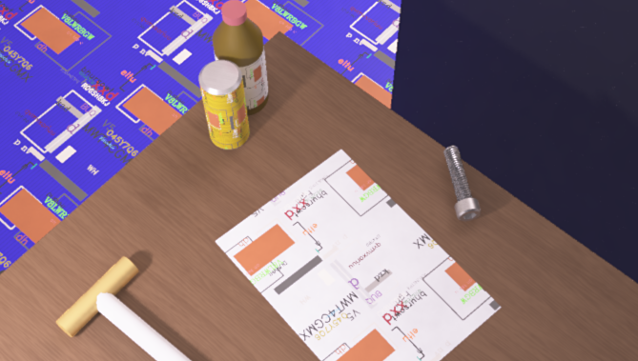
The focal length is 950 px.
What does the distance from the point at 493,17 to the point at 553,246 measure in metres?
0.483

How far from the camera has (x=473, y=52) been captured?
1.630m

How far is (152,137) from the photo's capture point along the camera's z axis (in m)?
2.177

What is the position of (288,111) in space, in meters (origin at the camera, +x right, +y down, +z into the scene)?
(-0.042, -0.094, 1.296)

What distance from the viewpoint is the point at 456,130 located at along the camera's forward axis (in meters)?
1.846

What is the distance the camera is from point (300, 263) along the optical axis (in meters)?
1.182

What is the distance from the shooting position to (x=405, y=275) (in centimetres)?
117.2

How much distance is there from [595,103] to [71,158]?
119.6cm

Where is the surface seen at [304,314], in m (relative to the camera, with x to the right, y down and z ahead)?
(-0.017, 0.162, 1.148)

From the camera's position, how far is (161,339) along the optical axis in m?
1.110

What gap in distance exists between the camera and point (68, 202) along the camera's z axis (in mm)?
2095

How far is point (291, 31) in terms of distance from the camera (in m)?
2.328

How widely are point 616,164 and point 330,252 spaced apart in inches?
24.42

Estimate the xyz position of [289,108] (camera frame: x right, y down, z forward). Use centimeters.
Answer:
(-4.0, -9.9, 129.9)

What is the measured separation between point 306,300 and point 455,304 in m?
0.181

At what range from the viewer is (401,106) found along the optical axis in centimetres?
192.7

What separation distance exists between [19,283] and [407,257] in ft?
1.572

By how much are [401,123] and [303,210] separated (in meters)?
0.187
